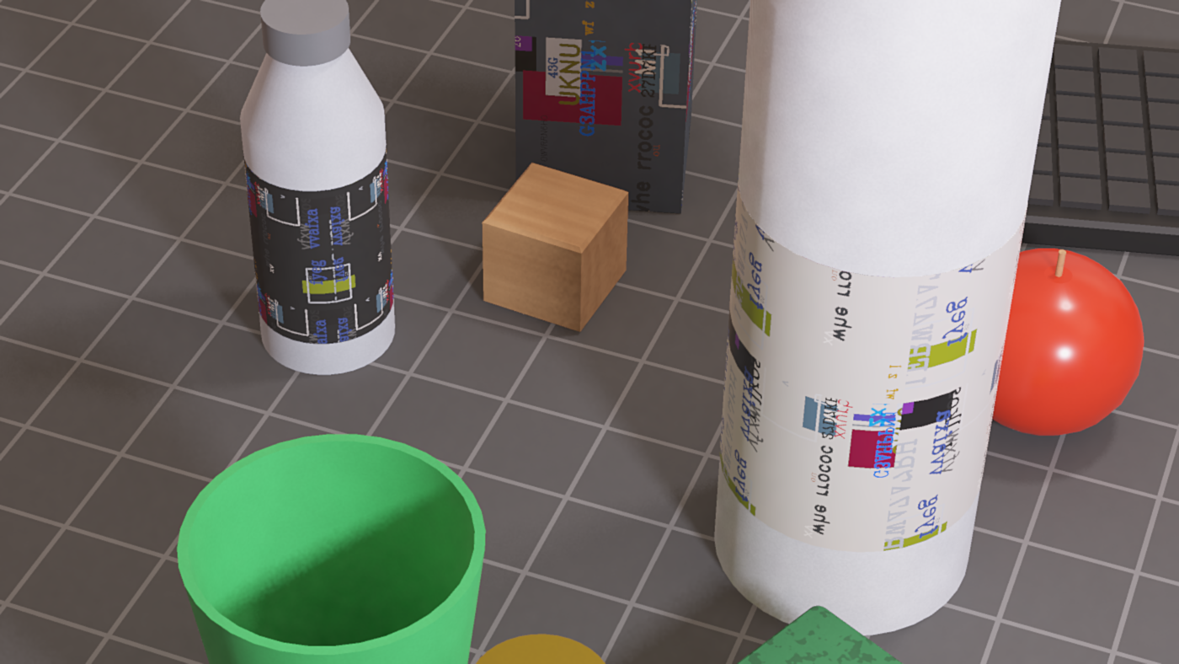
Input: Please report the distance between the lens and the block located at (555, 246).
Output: 90.8 centimeters
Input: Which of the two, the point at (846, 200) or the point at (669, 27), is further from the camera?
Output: the point at (669, 27)
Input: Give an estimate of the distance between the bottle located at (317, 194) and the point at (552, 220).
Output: 10.1 centimeters
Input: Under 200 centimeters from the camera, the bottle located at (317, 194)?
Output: yes
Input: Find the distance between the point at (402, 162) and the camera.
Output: 101.1 centimeters
